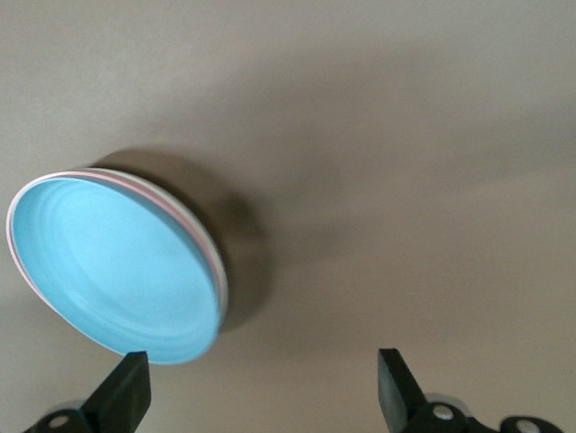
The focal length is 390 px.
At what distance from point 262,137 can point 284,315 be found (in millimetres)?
168

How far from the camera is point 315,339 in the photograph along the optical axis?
1.201 ft

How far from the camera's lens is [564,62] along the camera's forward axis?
0.721 feet

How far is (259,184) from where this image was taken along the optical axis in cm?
30.5

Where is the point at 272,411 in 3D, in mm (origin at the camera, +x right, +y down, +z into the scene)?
(-17, 214, 428)

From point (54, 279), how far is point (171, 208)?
148mm

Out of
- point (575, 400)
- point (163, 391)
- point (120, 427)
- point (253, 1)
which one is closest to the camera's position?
point (120, 427)

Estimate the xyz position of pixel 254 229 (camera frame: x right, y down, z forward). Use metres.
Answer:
(-0.027, 0.010, 0.324)

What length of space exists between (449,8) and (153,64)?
20.1 centimetres

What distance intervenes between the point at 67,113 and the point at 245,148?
154 mm

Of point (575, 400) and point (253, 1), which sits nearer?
point (253, 1)

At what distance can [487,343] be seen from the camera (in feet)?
1.051

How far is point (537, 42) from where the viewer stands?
218 mm

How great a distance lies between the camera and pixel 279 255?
0.331 metres

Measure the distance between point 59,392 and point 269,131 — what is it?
17.66 inches

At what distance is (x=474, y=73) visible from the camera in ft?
0.766

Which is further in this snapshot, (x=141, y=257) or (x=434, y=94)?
(x=141, y=257)

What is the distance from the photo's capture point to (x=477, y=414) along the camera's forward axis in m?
0.357

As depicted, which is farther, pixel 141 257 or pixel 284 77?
pixel 141 257

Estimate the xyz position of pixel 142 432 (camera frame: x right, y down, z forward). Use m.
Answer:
(-0.188, 0.278, 0.501)

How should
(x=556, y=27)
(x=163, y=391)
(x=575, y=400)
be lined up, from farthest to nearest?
(x=163, y=391), (x=575, y=400), (x=556, y=27)

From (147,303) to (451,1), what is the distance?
341mm

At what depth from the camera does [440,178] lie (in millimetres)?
268
